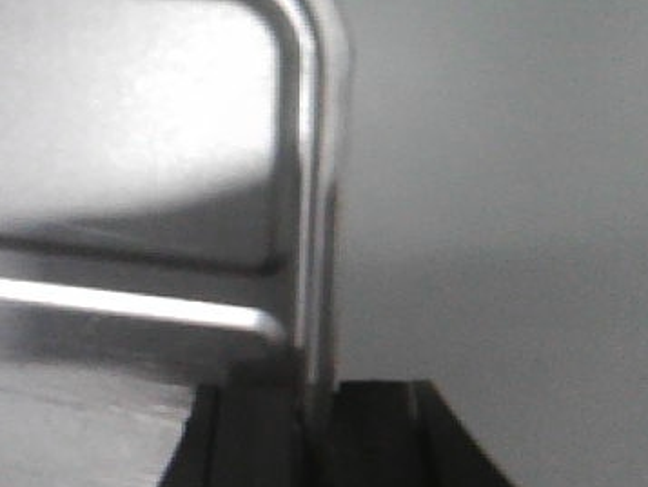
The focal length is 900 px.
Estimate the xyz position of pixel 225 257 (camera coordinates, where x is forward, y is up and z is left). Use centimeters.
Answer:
(12.7, -0.2, 1.4)

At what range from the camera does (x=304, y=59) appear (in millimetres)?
116

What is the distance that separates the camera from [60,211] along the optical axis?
0.130 m

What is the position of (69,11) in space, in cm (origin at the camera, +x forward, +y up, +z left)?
(12.2, 3.2, 3.5)

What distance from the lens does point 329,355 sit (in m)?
0.121

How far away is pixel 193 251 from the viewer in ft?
0.416

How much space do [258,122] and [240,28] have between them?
0.013 m

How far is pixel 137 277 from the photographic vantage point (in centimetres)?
12.9

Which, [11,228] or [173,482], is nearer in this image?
[173,482]

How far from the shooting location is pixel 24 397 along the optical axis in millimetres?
138

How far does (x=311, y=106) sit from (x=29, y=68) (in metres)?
0.041

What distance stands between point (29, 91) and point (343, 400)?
0.062 m

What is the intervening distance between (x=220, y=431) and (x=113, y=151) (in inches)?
1.77

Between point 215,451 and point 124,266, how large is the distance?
40 mm

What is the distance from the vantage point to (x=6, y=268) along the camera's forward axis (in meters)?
0.132

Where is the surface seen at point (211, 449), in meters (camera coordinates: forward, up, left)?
(0.100, -0.023, 0.012)

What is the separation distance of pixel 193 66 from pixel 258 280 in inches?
1.22

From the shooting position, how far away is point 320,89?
117mm

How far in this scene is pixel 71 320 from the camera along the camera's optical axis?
0.429 feet
